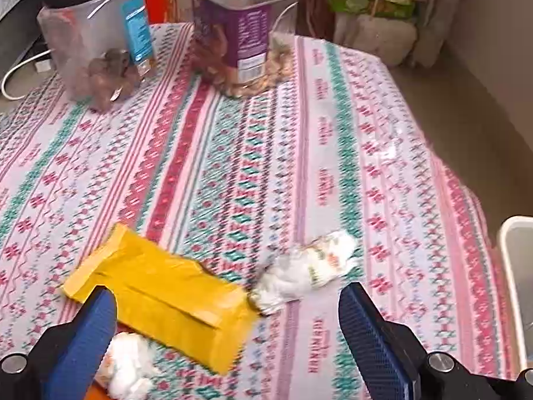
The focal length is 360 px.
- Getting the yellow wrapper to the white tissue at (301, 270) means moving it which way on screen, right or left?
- Right
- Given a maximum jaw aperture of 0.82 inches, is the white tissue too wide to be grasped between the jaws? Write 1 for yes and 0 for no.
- 1
